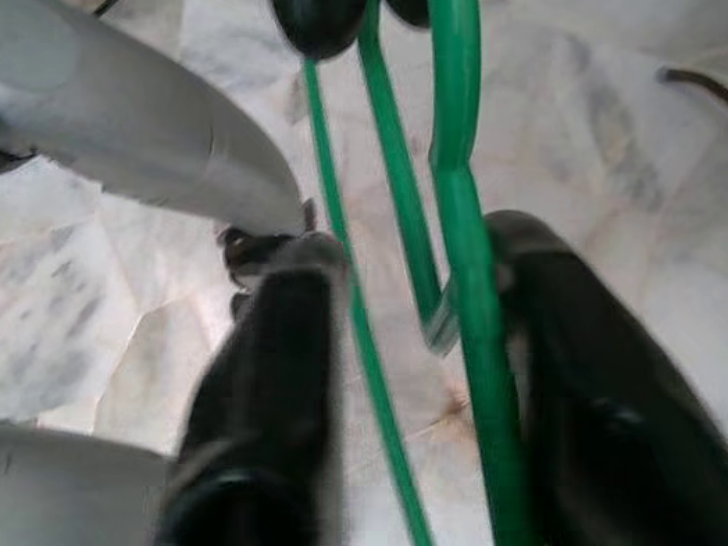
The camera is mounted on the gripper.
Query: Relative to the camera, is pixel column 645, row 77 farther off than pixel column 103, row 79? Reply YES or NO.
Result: YES.
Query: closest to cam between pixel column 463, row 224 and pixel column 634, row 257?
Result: Pixel column 463, row 224.
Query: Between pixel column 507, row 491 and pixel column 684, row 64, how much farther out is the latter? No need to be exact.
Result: 94 centimetres.
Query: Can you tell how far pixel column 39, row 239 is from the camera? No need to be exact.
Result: 92 centimetres.
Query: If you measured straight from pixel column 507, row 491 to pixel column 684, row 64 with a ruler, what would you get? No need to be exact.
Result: 116 centimetres.
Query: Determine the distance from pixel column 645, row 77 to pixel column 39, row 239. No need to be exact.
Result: 108 centimetres.
